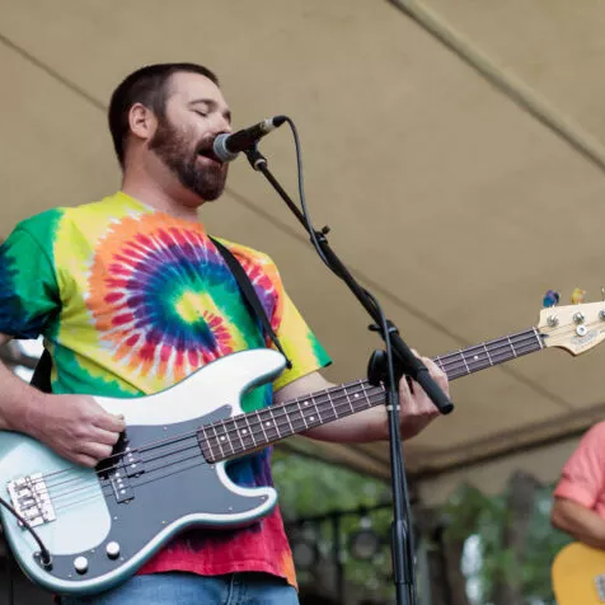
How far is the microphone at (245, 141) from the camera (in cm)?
237.2
